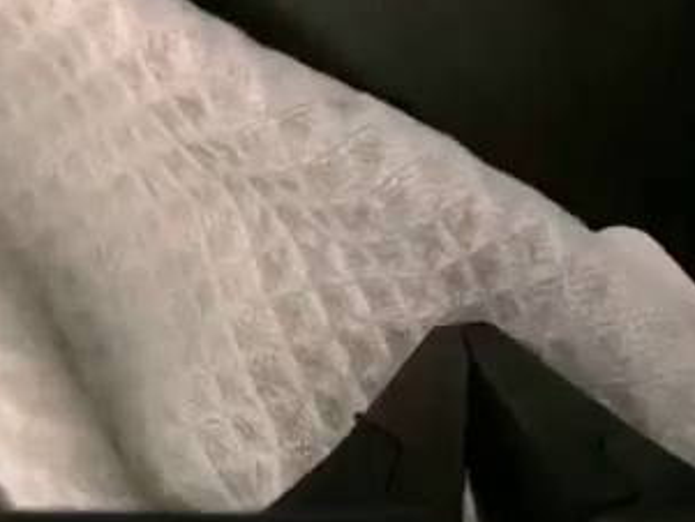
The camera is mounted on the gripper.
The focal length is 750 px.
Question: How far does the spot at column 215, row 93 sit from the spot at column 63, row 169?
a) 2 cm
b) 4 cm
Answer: b

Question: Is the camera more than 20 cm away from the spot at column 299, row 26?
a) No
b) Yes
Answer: a

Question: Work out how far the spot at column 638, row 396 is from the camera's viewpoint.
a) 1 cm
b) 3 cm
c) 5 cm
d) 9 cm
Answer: d

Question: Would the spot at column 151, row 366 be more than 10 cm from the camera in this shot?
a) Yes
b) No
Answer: a

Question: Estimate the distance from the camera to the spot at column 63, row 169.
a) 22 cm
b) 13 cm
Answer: b

